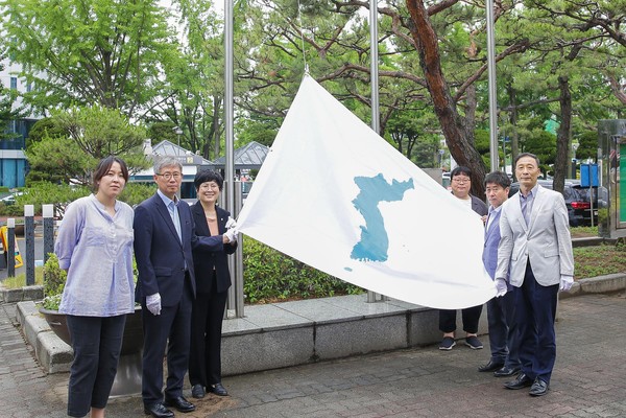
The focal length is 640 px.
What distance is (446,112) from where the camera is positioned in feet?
31.8

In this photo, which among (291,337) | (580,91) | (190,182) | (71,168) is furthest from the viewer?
(190,182)

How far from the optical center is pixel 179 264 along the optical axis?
4914mm

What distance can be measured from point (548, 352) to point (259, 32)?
487 inches

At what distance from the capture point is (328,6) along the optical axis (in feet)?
44.0

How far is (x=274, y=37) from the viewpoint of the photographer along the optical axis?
16219mm

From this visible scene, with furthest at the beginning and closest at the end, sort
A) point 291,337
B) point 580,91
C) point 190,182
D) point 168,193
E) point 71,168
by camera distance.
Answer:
point 190,182 → point 580,91 → point 71,168 → point 291,337 → point 168,193

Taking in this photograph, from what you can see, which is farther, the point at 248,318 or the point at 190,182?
the point at 190,182

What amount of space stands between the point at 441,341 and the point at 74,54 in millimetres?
24158

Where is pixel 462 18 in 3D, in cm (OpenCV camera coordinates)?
(324, -413, 1379)

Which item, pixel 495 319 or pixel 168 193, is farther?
pixel 495 319

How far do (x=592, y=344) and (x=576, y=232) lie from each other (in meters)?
11.1

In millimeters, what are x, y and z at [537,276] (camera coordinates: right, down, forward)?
(1905, 570, 5391)

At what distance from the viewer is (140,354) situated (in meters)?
5.70

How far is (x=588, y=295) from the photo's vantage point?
10211 mm

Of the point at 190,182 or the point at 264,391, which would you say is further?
the point at 190,182

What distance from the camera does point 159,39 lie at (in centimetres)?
2922

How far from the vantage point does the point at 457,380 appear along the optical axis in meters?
5.86

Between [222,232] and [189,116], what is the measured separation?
3291 cm

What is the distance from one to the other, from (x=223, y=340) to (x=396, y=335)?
79.3 inches

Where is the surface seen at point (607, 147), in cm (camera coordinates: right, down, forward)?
(514, -106, 1110)

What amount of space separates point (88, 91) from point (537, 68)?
19825 millimetres

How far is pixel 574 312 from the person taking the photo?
8.88 m
